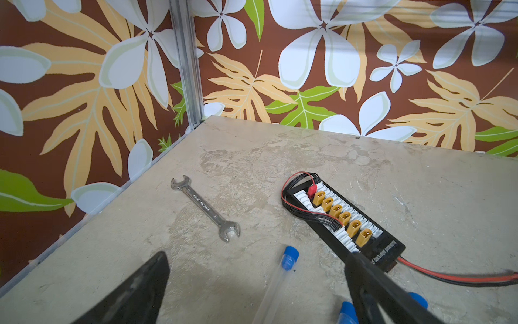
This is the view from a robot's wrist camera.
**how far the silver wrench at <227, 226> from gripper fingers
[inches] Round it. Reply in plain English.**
The gap is 6 inches.

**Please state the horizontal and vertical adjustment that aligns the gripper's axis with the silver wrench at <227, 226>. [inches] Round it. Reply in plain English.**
The alignment correction needed for the silver wrench at <227, 226> in the gripper's frame is 2 inches to the left and 4 inches down.

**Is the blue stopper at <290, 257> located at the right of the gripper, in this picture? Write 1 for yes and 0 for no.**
1

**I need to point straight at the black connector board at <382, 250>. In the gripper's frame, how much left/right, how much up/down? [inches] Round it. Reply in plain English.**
The alignment correction needed for the black connector board at <382, 250> in the end effector's frame is 6 inches to the right and 4 inches down.

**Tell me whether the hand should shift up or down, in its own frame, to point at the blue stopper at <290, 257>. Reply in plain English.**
In the tool frame, the vertical direction toward the blue stopper at <290, 257> is down.

